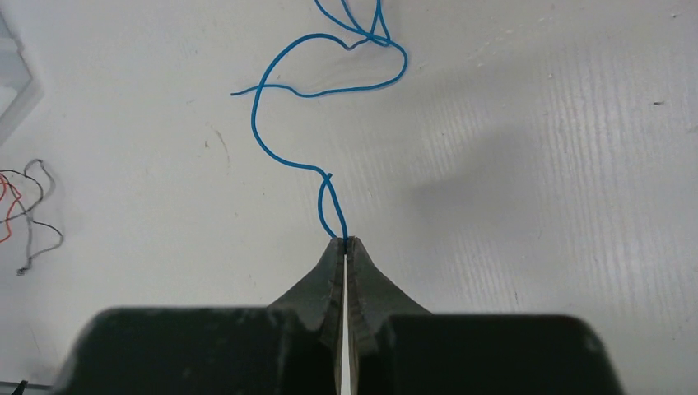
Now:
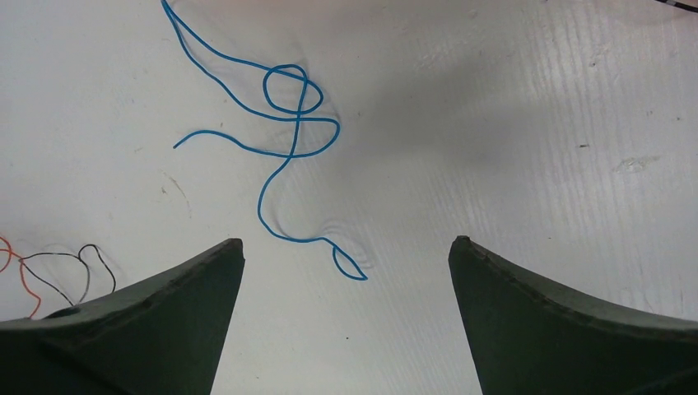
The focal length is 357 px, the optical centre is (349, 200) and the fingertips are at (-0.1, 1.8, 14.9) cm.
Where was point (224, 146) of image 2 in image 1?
[278, 97]
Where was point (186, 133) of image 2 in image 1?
[242, 85]
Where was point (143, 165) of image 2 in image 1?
[192, 119]
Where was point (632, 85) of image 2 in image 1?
out of view
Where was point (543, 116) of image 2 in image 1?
[615, 70]
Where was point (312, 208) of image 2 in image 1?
[351, 157]
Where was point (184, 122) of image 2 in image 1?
[243, 74]
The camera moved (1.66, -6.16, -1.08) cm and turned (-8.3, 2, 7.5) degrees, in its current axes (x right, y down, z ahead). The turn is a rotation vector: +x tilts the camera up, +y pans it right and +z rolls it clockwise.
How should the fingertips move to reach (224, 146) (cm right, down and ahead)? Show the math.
In image 1: (278, 97)
Lens distortion: small
Without the rotation = (278, 97) rotated by (8.3, -2, -7.5) degrees = (244, 49)
Disparity in y = 49 - 146 = -97 px
Pixels from centre = 49 - 200 = -151 px
Depth = (focal length * move down - pixels from centre * move ahead) / disparity = (357 * (-6.16) - (-151) * (-1.08)) / (-97) = (-2199.12 - 163.08) / (-97) = -2362.2 / (-97) = 24.4 cm
Right of the camera = (x - centre x) * depth / focal length = (224 - 349) * 24.4 / 357 = -8.5 cm
Down from the camera = (y - centre y) * depth / focal length = (146 - 200) * 24.4 / 357 = -3.7 cm
Offset = (right, down, depth) - fingertips = (-8.5, -3.7, 24.4) - (-0.1, 1.8, 14.9) = (-8.4, -5.5, 9.5) cm
Would closing now pinch that exact spot? no
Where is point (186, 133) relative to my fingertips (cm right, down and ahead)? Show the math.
In image 1: (242, 85)
Lens distortion: small
Without the rotation = (242, 85) rotated by (8.3, -2, -7.5) degrees = (203, 40)
Disparity in y = 40 - 133 = -93 px
Pixels from centre = 40 - 200 = -160 px
Depth = (focal length * move down - pixels from centre * move ahead) / disparity = (357 * (-6.16) - (-160) * (-1.08)) / (-93) = (-2199.12 - 172.8) / (-93) = -2371.92 / (-93) = 25.5 cm
Right of the camera ~ -11.8 cm
Down from the camera ~ -4.8 cm
Offset = (right, down, depth) - fingertips = (-11.8, -4.8, 25.5) - (-0.1, 1.8, 14.9) = (-11.7, -6.6, 10.6) cm
Would closing now pinch that exact spot? no
